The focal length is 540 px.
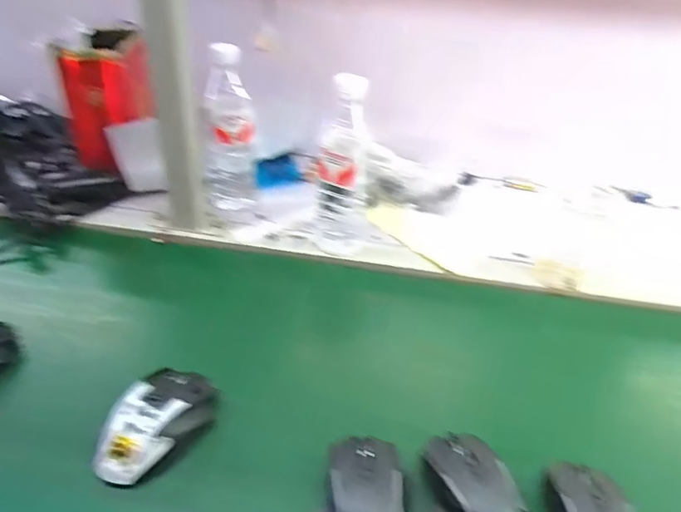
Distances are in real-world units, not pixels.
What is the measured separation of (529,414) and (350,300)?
332 millimetres

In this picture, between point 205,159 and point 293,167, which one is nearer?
point 205,159

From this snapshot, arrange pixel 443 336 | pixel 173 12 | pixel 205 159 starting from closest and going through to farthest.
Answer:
pixel 173 12
pixel 205 159
pixel 443 336

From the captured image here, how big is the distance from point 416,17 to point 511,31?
0.525 feet

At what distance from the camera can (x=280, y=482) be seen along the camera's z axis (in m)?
0.669

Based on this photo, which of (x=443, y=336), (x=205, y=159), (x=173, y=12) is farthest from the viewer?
(x=443, y=336)

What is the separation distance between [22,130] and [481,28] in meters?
0.760

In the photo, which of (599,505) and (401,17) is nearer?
(599,505)

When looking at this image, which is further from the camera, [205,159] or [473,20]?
[473,20]

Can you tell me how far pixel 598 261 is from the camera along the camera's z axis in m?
0.752

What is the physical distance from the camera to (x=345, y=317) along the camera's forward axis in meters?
0.754

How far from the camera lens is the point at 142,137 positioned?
30.53 inches

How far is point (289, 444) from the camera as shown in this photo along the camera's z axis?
691 millimetres

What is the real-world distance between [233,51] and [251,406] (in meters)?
0.447

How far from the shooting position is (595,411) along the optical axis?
812 millimetres

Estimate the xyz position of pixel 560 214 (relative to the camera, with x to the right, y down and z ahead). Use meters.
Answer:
(0.340, -0.064, 0.834)

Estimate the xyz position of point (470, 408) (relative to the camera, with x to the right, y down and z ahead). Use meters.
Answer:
(0.194, 0.228, 0.807)

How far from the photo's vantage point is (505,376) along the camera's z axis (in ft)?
2.705

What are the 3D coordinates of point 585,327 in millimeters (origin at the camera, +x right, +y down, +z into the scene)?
(375, 109, 826)

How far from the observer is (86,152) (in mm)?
787

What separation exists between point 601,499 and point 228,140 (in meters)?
0.586

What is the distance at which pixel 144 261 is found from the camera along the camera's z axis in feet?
2.312

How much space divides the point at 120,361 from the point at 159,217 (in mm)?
193
